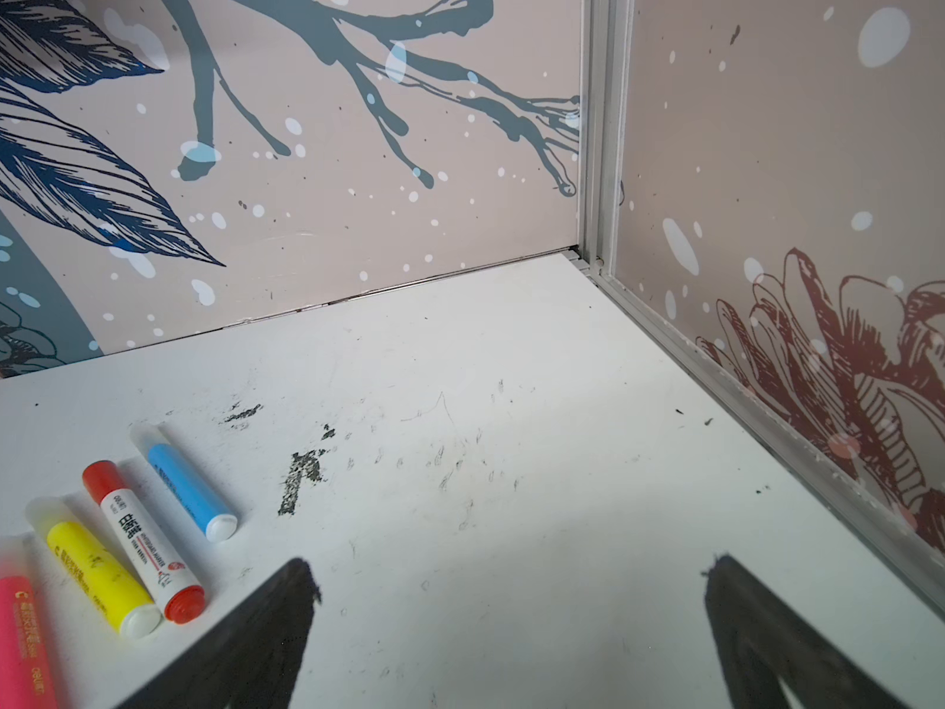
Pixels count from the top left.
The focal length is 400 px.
**Is the blue pen at (186,485) located at the right of the gripper, in this picture? Reply YES or NO.**
NO

**gripper pushed 300 millimeters where it points... still short of the blue pen at (186,485)? Reply YES or NO.**
NO

